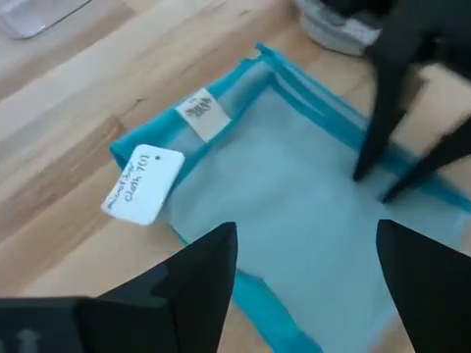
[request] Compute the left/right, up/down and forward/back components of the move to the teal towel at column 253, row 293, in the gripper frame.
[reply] left by 24 millimeters, down by 75 millimeters, forward by 60 millimeters
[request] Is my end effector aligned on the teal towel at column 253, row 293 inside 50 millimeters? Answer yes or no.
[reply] no
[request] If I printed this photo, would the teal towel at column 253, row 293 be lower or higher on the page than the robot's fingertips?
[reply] lower
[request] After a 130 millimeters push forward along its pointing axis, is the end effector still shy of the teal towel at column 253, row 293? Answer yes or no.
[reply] no
